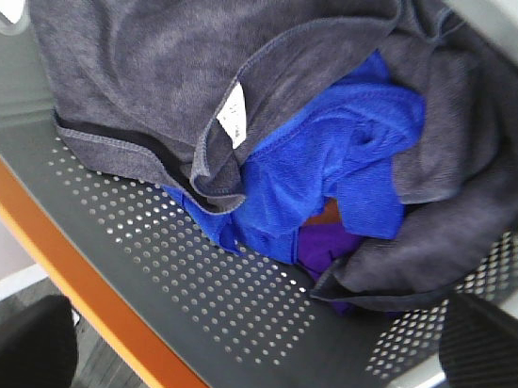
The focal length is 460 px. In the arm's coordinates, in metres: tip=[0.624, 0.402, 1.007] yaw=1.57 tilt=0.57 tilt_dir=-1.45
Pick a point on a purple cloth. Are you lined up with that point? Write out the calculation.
Purple cloth: at (327, 249)
Going straight down, the gripper lands at: (436, 143)
Gap right in the picture ≈ -0.075 m
Gap up in the picture ≈ -0.113 m
Picture right, in the arm's axes = (cos(yaw), sin(yaw)) = (cos(1.57), sin(1.57)) = (0.001, 1.000)
Picture up, in the arm's axes = (-sin(yaw), cos(yaw)) = (-1.000, 0.001)
Move = gap right * picture right + gap up * picture up = -0.075 * (0.001, 1.000) + (-0.113) * (-1.000, 0.001) = (0.113, -0.075) m
Goal = tip + move = (0.624, 0.402) + (0.113, -0.075) = (0.737, 0.327) m
Length of the move = sqrt(0.113^2 + (-0.075)^2) = 0.136 m
Lined up (within 0.02 m)? 0.136 >= 0.02, so no
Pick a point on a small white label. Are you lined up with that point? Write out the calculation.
Small white label: at (233, 118)
Going straight down, the gripper lands at: (436, 143)
Gap right in the picture ≈ -0.106 m
Gap up in the picture ≈ 0.011 m
Picture right, in the arm's axes = (cos(yaw), sin(yaw)) = (cos(1.57), sin(1.57)) = (0.001, 1.000)
Picture up, in the arm's axes = (-sin(yaw), cos(yaw)) = (-1.000, 0.001)
Move = gap right * picture right + gap up * picture up = -0.106 * (0.001, 1.000) + 0.011 * (-1.000, 0.001) = (-0.011, -0.106) m
Goal = tip + move = (0.624, 0.402) + (-0.011, -0.106) = (0.613, 0.296) m
Length of the move = sqrt((-0.011)^2 + (-0.106)^2) = 0.107 m
Lined up (within 0.02 m)? 0.107 >= 0.02, so no
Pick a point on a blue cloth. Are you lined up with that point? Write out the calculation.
Blue cloth: at (336, 161)
Going straight down, the gripper lands at: (436, 143)
Gap right in the picture ≈ -0.063 m
Gap up in the picture ≈ -0.026 m
Picture right, in the arm's axes = (cos(yaw), sin(yaw)) = (cos(1.57), sin(1.57)) = (0.001, 1.000)
Picture up, in the arm's axes = (-sin(yaw), cos(yaw)) = (-1.000, 0.001)
Move = gap right * picture right + gap up * picture up = -0.063 * (0.001, 1.000) + (-0.026) * (-1.000, 0.001) = (0.026, -0.063) m
Goal = tip + move = (0.624, 0.402) + (0.026, -0.063) = (0.650, 0.339) m
Length of the move = sqrt(0.026^2 + (-0.063)^2) = 0.068 m
Lined up (within 0.02 m)? 0.068 >= 0.02, so no
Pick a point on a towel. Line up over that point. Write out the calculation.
Towel: at (147, 75)
Going straight down, the gripper lands at: (436, 143)
Gap right in the picture ≈ -0.198 m
Gap up in the picture ≈ 0.023 m
Picture right, in the arm's axes = (cos(yaw), sin(yaw)) = (cos(1.57), sin(1.57)) = (0.001, 1.000)
Picture up, in the arm's axes = (-sin(yaw), cos(yaw)) = (-1.000, 0.001)
Move = gap right * picture right + gap up * picture up = -0.198 * (0.001, 1.000) + 0.023 * (-1.000, 0.001) = (-0.023, -0.198) m
Goal = tip + move = (0.624, 0.402) + (-0.023, -0.198) = (0.601, 0.204) m
Length of the move = sqrt((-0.023)^2 + (-0.198)^2) = 0.199 m
Lined up already (within 0.02 m)? 0.199 >= 0.02, so no
